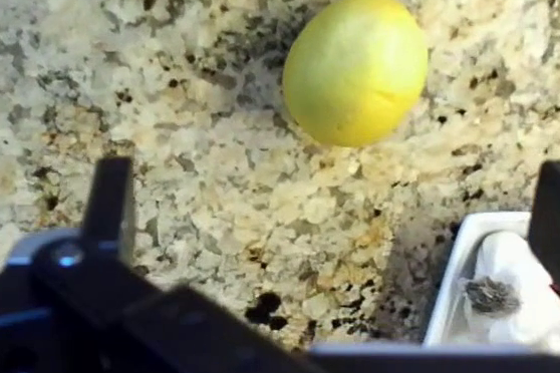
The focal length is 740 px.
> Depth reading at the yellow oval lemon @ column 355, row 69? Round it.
Roughly 30 centimeters.
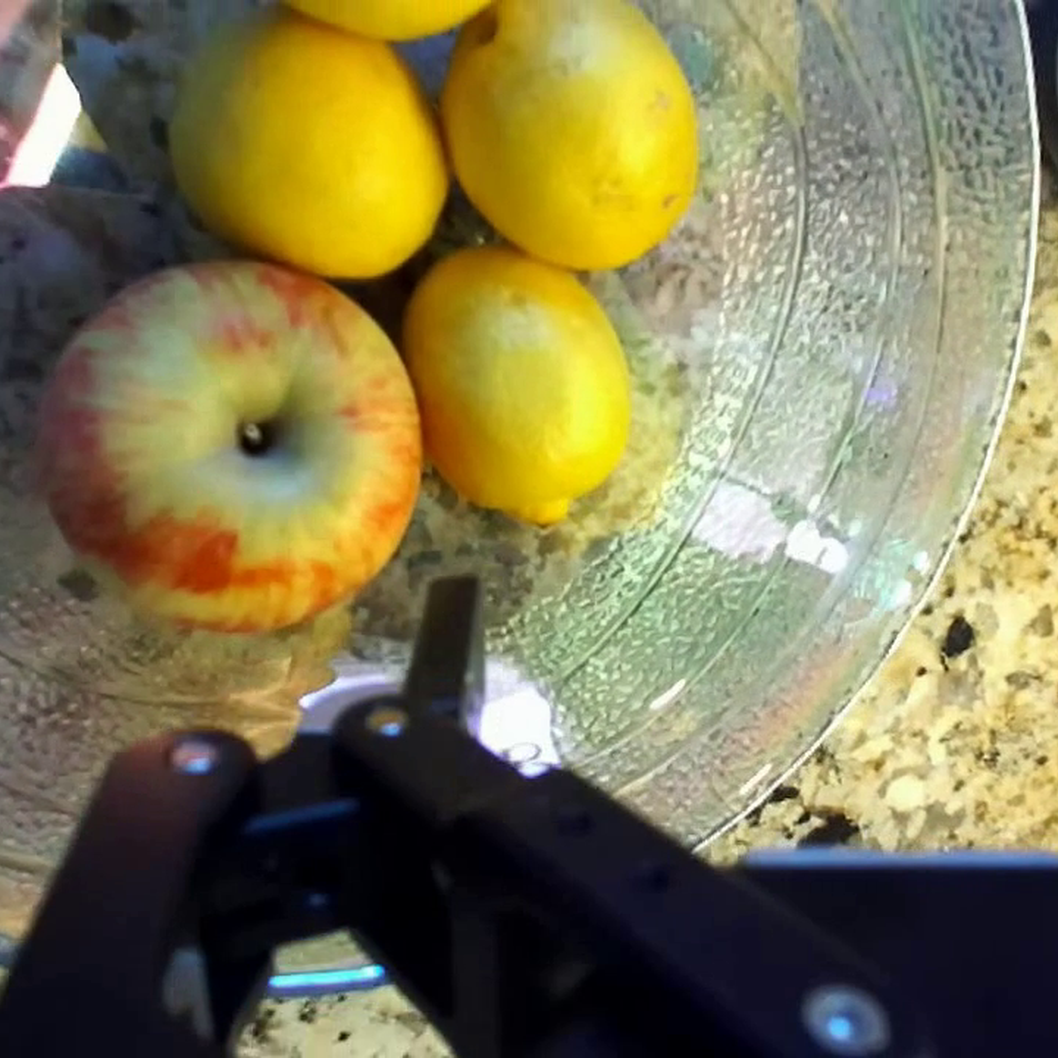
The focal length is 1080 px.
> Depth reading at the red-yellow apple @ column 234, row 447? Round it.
Roughly 23 centimeters.
